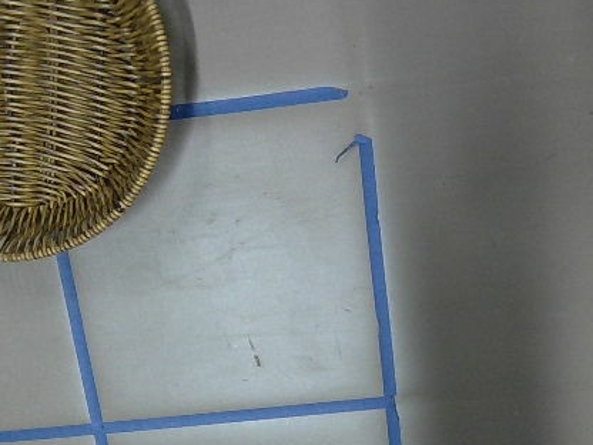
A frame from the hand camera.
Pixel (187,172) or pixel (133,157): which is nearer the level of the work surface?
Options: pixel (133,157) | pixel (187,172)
pixel (187,172)

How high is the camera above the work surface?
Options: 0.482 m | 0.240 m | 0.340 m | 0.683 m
0.482 m

